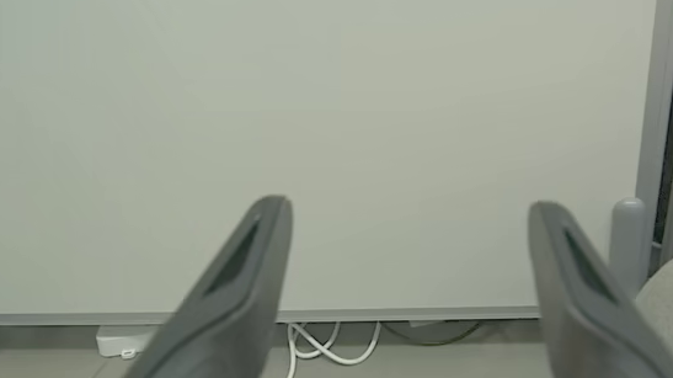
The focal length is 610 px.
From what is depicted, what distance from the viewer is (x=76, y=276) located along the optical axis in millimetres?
890

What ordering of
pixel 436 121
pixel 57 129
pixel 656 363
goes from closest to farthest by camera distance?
pixel 656 363 → pixel 436 121 → pixel 57 129

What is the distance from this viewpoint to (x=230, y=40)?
70.4 cm

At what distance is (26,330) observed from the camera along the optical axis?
1036mm

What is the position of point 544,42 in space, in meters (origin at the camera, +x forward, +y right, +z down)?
(0.645, 0.230, -0.164)

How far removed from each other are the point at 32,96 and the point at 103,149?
10.2cm

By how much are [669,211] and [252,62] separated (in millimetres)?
547

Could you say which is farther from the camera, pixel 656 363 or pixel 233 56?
pixel 233 56

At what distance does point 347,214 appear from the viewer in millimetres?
779

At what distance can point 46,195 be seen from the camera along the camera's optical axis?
837mm

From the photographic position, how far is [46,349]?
985 mm

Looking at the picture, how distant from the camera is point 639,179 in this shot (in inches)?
27.39

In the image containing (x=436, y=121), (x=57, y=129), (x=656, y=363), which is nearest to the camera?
(x=656, y=363)

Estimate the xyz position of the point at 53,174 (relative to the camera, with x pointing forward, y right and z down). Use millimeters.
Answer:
(822, -364, -19)

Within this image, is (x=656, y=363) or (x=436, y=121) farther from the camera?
(x=436, y=121)

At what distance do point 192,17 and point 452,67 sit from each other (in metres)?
0.30

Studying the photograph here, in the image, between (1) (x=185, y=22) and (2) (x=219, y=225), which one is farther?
(2) (x=219, y=225)

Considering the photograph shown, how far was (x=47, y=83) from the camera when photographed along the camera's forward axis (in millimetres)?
766

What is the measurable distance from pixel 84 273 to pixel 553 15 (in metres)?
0.71

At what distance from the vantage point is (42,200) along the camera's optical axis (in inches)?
33.14

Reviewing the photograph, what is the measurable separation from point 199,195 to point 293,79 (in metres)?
0.20

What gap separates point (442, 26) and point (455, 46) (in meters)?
0.03

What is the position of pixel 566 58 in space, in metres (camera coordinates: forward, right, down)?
(0.649, 0.257, -0.147)
